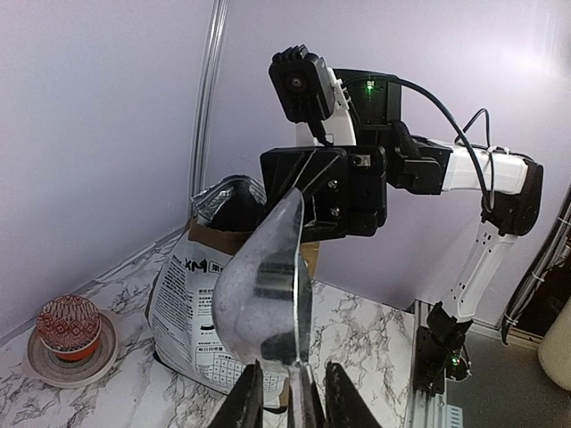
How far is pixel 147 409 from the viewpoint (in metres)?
0.373

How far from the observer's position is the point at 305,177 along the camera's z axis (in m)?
0.200

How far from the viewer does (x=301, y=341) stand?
95mm

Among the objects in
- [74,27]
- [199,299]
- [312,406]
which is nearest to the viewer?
[312,406]

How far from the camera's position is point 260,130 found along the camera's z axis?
79.0cm

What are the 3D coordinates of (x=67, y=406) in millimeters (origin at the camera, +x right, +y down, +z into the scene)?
(-356, 296, 323)

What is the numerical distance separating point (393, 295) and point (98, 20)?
0.973 meters

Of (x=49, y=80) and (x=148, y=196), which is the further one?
(x=148, y=196)

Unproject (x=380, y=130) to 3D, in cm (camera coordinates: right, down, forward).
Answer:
(9.0, -9.0, 28.5)

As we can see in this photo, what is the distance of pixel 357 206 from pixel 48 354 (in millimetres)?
566

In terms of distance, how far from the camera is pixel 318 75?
18.7 centimetres

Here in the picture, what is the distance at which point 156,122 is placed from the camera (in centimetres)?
67.8

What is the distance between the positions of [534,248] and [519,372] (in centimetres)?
32.2

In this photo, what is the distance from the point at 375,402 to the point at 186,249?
0.426 m

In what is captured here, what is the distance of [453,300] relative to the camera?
494 mm

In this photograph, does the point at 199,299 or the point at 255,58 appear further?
the point at 255,58

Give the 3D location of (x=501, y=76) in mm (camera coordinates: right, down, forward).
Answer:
(480, -327, 516)

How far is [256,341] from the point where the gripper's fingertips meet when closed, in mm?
18

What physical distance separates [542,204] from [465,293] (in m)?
0.366

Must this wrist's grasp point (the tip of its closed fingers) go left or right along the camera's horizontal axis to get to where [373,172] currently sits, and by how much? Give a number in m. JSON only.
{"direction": "right", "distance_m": 0.061}

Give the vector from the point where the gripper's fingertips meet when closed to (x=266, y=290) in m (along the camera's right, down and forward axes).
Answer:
(-0.010, -0.028, 0.012)

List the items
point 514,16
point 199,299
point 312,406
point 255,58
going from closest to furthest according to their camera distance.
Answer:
point 312,406, point 199,299, point 514,16, point 255,58

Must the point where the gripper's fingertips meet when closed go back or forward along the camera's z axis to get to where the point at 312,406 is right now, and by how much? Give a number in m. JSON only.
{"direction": "back", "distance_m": 0.017}

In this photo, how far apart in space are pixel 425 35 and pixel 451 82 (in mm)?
125

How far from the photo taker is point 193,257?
32.3 centimetres

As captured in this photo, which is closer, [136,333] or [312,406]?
[312,406]

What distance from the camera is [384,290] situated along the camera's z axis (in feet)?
2.645
